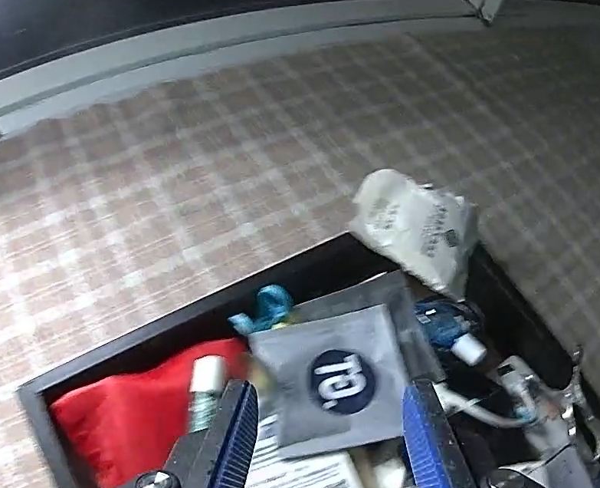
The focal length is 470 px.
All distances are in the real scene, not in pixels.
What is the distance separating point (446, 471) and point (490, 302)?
0.28 metres

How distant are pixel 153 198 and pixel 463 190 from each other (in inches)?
11.64

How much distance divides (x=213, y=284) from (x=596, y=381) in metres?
0.35

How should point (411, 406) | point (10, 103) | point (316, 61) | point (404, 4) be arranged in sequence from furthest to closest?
point (404, 4), point (316, 61), point (10, 103), point (411, 406)

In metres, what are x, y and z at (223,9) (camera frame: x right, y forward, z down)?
(-0.093, 0.502, -0.274)

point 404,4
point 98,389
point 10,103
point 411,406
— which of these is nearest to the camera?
point 411,406

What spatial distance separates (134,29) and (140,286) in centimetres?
29.4

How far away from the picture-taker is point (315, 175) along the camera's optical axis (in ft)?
1.41

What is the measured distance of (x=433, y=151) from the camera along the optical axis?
0.48 m

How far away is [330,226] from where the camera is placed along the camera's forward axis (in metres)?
0.40

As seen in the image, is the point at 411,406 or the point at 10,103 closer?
the point at 411,406

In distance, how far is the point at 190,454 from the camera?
8.2 cm

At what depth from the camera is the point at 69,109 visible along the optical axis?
412 mm

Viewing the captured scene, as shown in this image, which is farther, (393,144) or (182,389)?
(393,144)

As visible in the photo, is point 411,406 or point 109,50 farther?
point 109,50

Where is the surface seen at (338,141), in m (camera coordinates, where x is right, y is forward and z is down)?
(0.037, 0.460, -0.101)

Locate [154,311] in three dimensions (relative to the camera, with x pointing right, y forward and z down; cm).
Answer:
(-10.8, 33.5, 4.9)

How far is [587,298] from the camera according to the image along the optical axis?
40.7 centimetres

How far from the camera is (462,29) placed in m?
0.65

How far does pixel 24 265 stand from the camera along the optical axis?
33.5cm

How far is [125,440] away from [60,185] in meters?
0.25

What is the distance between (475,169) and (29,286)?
438 millimetres

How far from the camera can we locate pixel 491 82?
58.0 cm
